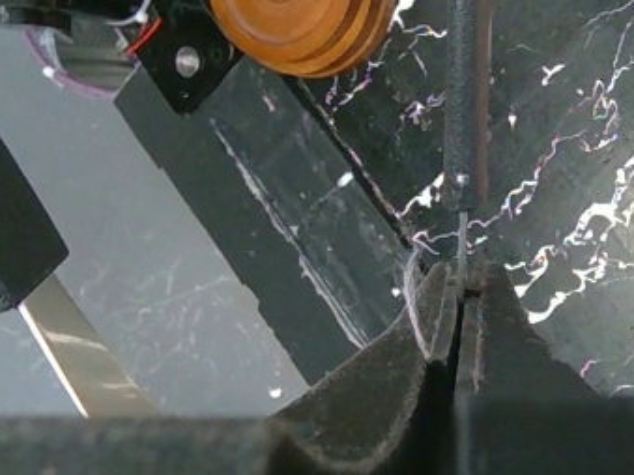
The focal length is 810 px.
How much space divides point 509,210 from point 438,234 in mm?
48

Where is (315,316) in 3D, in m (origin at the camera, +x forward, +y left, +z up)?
(0.547, -0.002, -0.051)

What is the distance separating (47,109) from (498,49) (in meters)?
0.38

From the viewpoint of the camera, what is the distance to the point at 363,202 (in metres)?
0.52

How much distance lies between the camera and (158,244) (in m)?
0.62

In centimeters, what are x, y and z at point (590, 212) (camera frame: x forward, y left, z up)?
(42.6, -14.9, 1.3)

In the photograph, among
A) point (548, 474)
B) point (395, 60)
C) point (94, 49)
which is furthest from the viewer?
point (94, 49)

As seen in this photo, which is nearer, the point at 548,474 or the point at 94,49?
the point at 548,474

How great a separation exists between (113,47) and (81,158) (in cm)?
9.1

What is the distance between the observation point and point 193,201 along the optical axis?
597mm

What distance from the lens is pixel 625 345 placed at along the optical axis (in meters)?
0.42

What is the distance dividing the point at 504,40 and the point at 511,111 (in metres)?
0.04

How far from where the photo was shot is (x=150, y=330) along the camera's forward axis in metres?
0.64

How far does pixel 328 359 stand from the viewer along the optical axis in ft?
1.79

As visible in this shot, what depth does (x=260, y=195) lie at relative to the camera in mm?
562

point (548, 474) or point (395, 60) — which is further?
point (395, 60)

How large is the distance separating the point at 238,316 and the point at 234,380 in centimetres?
4.6

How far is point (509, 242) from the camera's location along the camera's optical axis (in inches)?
18.04

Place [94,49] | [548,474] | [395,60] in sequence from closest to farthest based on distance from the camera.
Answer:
[548,474], [395,60], [94,49]

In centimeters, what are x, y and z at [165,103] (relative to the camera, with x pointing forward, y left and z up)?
(60.1, 10.1, 9.4)

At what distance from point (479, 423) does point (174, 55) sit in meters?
0.56

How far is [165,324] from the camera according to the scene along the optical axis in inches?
24.86
